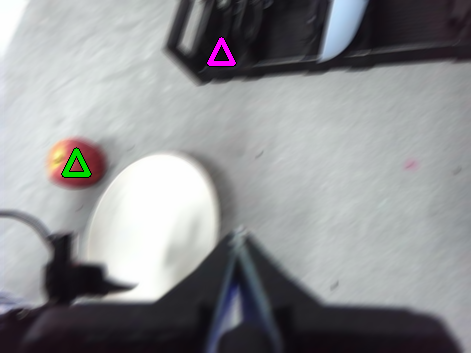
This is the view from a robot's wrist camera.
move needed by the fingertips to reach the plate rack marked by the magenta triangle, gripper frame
left: 2.5 centimetres, then up: 6.6 centimetres, then forward: 35.2 centimetres
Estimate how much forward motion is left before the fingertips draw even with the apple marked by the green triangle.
approx. 32.2 centimetres
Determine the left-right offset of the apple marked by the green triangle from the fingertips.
left: 22.8 centimetres
